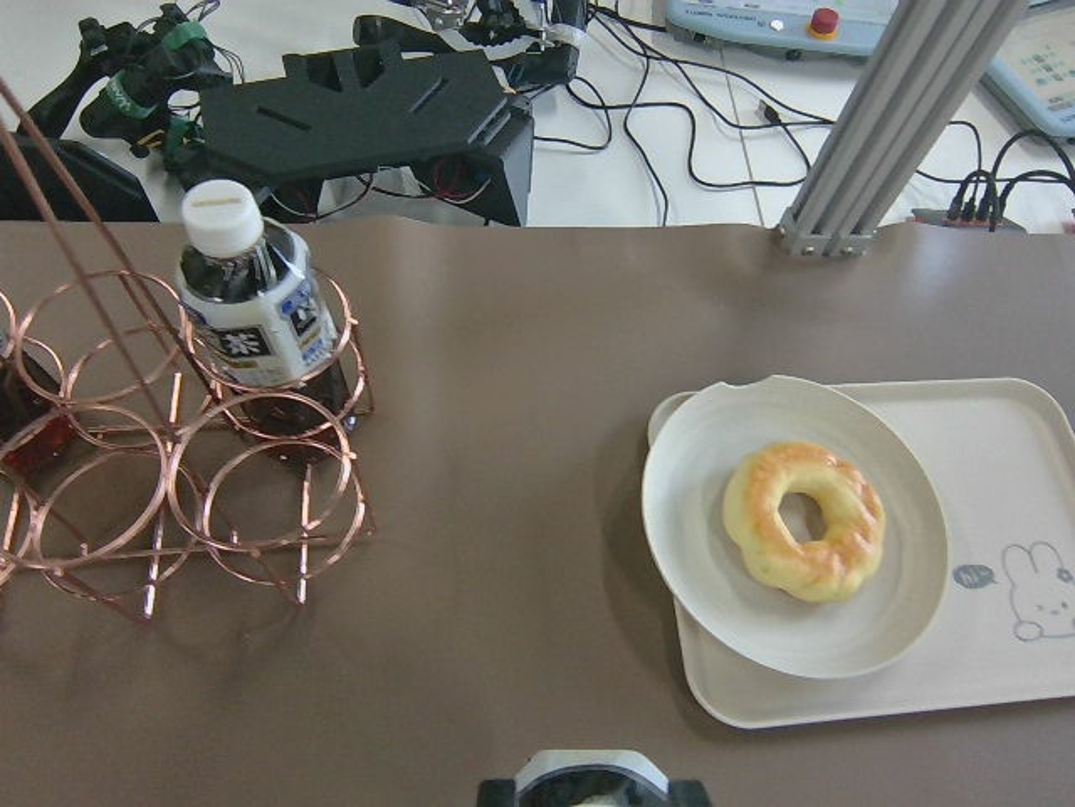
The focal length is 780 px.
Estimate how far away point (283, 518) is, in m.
0.489
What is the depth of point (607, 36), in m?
0.902
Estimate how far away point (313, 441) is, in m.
0.474
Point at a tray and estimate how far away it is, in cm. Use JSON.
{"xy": [991, 441], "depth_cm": 55.4}
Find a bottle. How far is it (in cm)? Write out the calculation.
Location: (244, 278)
Endpoints: (197, 331), (317, 289)
Size in pixels = sqrt((317 - 197)^2 + (331 - 289)^2) = 127 px
Actual size: about 5.9 cm
Distance from the camera = focal length * actual size / size in pixels = 780 * 5.9 / 127 = 36.2 cm
